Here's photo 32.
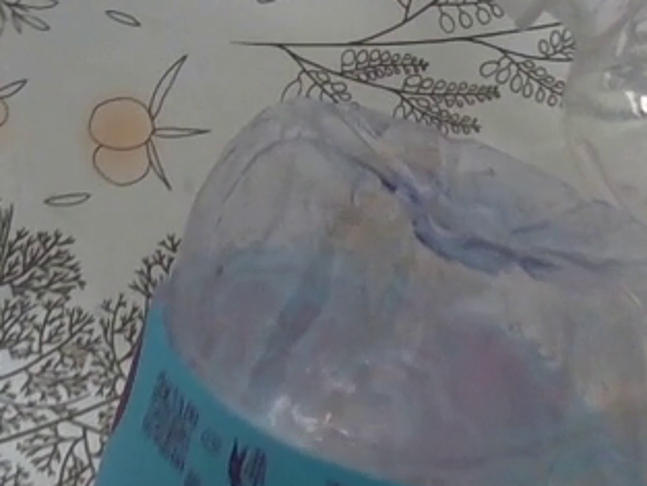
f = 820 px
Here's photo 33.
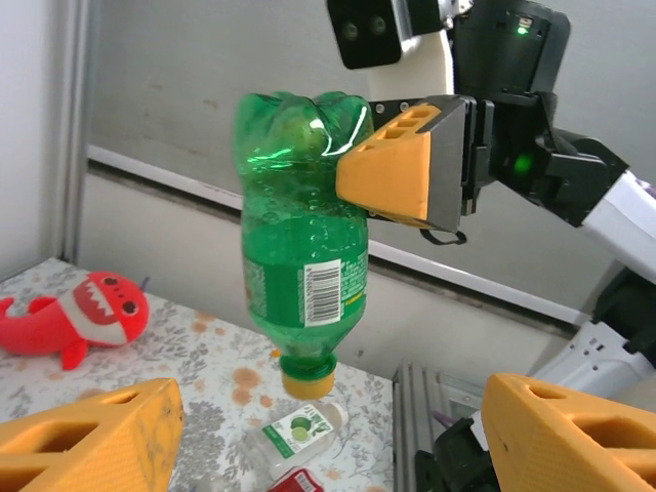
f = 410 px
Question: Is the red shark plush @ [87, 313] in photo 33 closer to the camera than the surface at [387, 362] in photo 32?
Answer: No.

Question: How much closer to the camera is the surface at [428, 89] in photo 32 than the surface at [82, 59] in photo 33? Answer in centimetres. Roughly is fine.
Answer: 55

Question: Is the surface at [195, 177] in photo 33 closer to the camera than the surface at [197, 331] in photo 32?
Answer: No.

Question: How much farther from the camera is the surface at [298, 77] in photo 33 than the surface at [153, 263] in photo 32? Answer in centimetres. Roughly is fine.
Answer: 56

